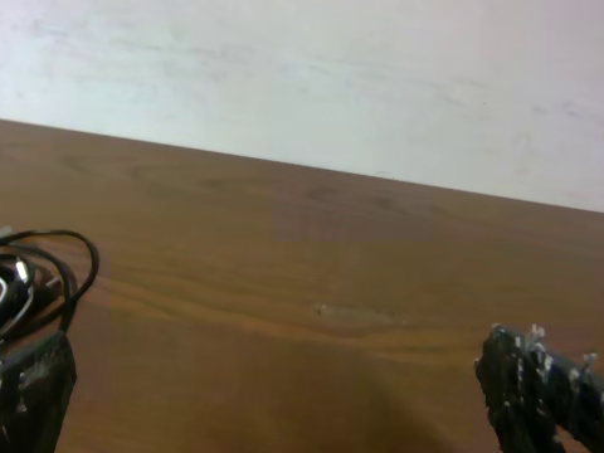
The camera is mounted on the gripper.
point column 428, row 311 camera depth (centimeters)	37.8
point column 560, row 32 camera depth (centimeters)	51.7
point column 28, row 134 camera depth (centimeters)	57.8
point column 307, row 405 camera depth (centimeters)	27.5
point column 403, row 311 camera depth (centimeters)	37.3
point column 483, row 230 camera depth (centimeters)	52.5
